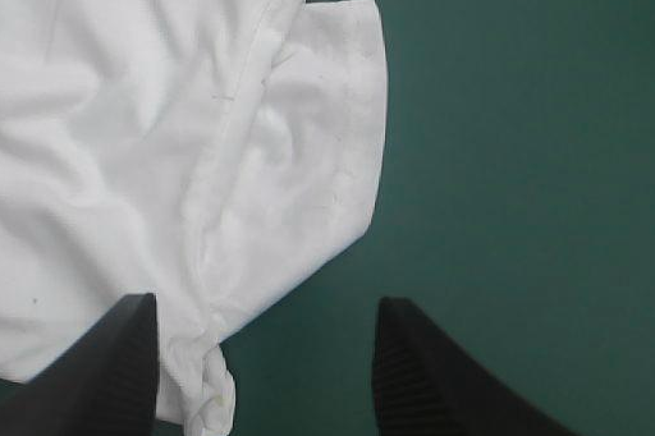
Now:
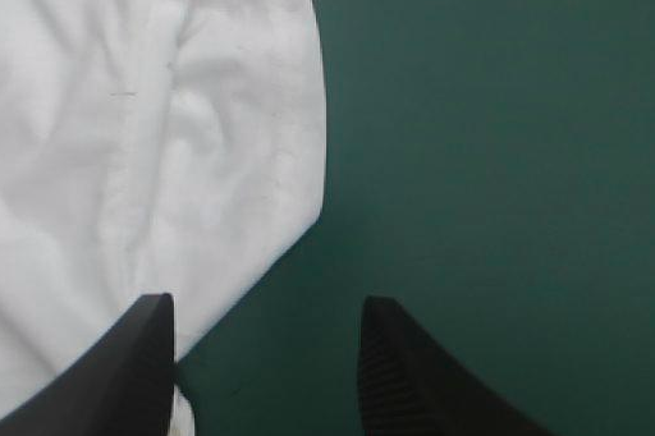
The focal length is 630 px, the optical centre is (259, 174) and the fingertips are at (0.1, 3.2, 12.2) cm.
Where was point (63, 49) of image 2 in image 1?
[174, 55]
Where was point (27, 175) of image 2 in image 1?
[127, 155]
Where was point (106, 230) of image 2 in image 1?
[190, 211]
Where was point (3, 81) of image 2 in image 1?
[119, 74]
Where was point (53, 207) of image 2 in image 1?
[145, 185]
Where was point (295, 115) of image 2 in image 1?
[358, 142]
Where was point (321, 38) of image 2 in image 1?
[388, 83]
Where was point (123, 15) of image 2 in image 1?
[233, 34]
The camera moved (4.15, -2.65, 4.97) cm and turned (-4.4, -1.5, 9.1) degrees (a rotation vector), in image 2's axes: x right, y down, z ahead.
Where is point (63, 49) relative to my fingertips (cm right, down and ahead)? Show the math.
Match in image 1: (174, 55)
Lens distortion: small
Corrected for the turn = (174, 55) rotated by (4.4, 1.5, -9.1) degrees = (168, 19)
Parallax in x = 168 - 63 = 105 px
Pixels from centre = 168 - 259 = -91 px
Depth = (focal length * move right - pixels from centre * move ahead) / parallax = (630 * 4.15 - (-91) * 4.97) / 105 = (2614.5 - (-452.27)) / 105 = 3066.77 / 105 = 29.2 cm
Right of the camera = (x - centre x) * depth / focal length = (63 - 259) * 29.2 / 630 = -9.1 cm
Down from the camera = (y - centre y) * depth / focal length = (49 - 174) * 29.2 / 630 = -5.8 cm
Offset = (right, down, depth) - fingertips = (-9.1, -5.8, 29.2) - (0.1, 3.2, 12.2) = (-9.2, -9.0, 17.0) cm
If I closed now, would that point be between the fingertips? no
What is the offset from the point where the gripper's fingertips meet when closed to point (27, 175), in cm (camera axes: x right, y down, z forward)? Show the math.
Match in image 1: (127, 155)
Lens distortion: small
Corrected for the turn = (127, 155) rotated by (4.4, 1.5, -9.1) degrees = (138, 127)
Parallax in x = 138 - 27 = 111 px
Pixels from centre = 138 - 259 = -121 px
Depth = (focal length * move right - pixels from centre * move ahead) / parallax = (630 * 4.15 - (-121) * 4.97) / 111 = (2614.5 - (-601.37)) / 111 = 3215.87 / 111 = 29.0 cm
Right of the camera = (x - centre x) * depth / focal length = (27 - 259) * 29.0 / 630 = -10.7 cm
Down from the camera = (y - centre y) * depth / focal length = (175 - 174) * 29.0 / 630 = 0.0 cm
Offset = (right, down, depth) - fingertips = (-10.7, 0.0, 29.0) - (0.1, 3.2, 12.2) = (-10.8, -3.2, 16.8) cm
If I closed now, would that point be between the fingertips? no
